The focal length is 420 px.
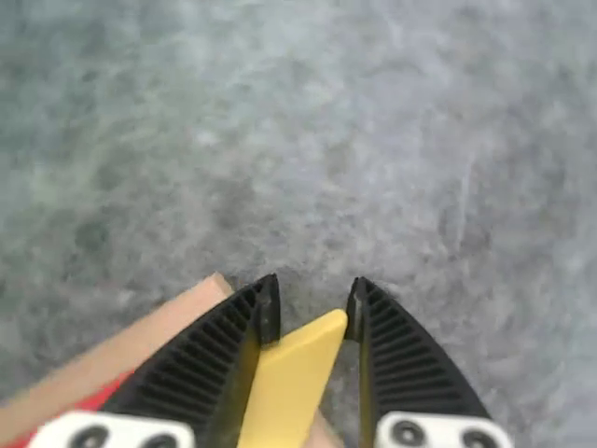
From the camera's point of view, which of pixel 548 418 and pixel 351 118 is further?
pixel 548 418

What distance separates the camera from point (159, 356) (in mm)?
93

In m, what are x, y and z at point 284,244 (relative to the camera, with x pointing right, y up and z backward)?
(-0.003, -0.008, -0.129)

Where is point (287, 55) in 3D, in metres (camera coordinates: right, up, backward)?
(-0.002, 0.046, -0.120)

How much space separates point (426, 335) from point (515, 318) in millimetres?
56

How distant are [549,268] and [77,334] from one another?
5.90 inches

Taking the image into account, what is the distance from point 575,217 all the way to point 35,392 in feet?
0.571

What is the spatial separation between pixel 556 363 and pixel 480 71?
3.95 inches

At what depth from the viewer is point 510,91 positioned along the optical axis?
12.6 centimetres

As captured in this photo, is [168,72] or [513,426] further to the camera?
[513,426]

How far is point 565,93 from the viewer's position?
0.128 m

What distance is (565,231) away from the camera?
13.5 cm

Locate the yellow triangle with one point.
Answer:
(290, 372)

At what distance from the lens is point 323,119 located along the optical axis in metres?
0.124

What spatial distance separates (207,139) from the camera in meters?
0.122

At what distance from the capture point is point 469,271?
13.5 cm

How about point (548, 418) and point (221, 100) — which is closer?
point (221, 100)

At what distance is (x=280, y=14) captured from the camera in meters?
0.118
